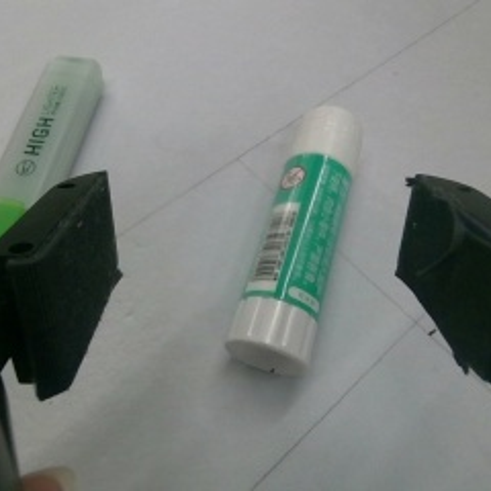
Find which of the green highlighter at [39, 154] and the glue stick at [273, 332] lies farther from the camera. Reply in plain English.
Looks like the green highlighter.
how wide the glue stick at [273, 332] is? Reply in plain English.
About 2.2 centimeters across.
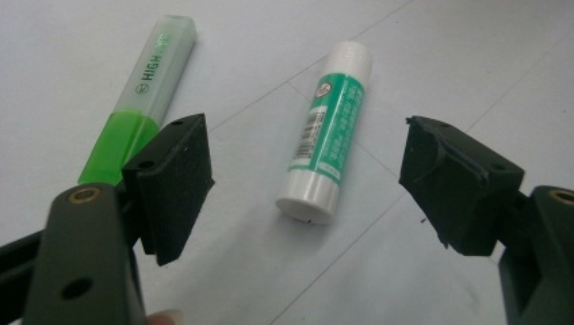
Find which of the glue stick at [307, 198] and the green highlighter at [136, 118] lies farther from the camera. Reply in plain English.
Looks like the green highlighter.
